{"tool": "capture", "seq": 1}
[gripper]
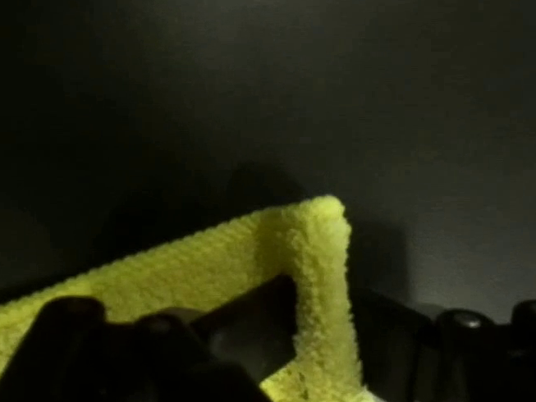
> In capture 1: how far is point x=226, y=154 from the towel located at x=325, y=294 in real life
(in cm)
4.6cm
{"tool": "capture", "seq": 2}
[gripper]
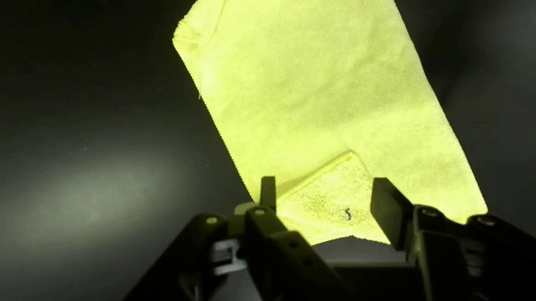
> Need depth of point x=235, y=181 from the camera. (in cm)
27.0cm
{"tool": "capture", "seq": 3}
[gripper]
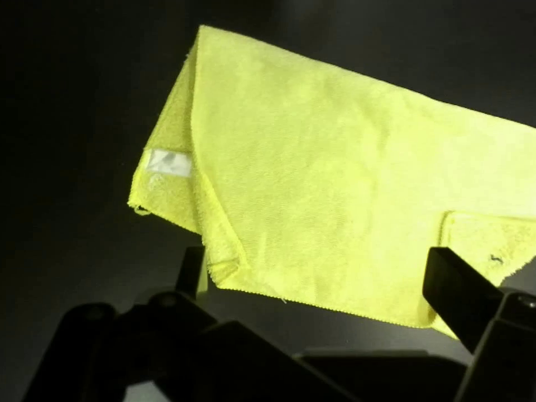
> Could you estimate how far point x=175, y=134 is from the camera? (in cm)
32.6cm
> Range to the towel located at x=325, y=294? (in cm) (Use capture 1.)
14.7cm
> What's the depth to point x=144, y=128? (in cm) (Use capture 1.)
15.6cm
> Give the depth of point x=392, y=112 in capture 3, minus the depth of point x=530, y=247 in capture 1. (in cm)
15.2cm
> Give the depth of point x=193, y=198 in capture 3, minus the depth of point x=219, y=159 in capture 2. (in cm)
5.5cm
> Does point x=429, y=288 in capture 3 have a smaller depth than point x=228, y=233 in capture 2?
No
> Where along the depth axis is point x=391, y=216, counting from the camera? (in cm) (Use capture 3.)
34.3cm
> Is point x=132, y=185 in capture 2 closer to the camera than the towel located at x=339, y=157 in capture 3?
Yes
